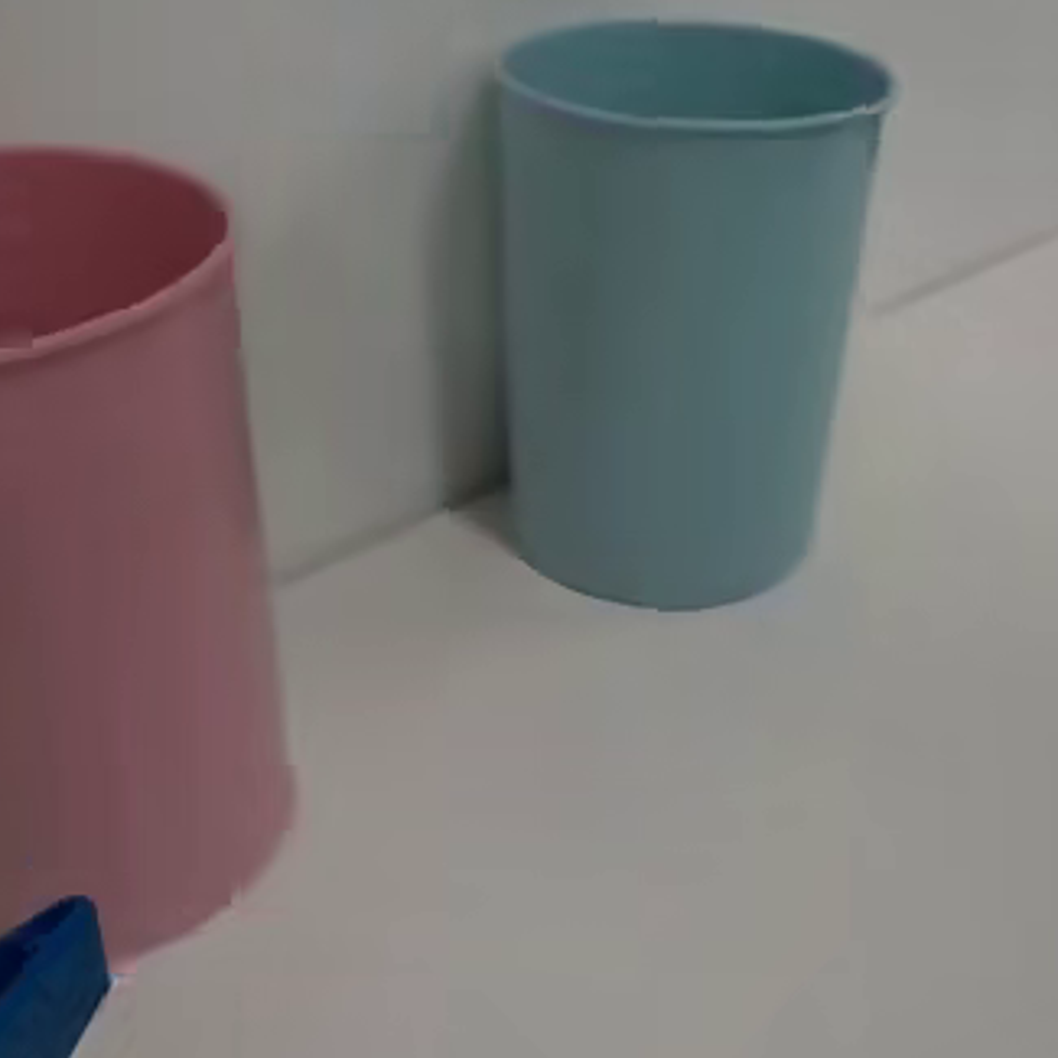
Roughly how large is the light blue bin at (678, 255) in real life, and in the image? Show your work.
True size ≈ 25.9 cm
Opposite edges: (698, 24), (698, 607)
Size in pixels = 607 - 24 = 583 px
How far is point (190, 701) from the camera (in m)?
0.39
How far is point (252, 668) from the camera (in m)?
0.41
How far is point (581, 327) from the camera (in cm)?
51.0
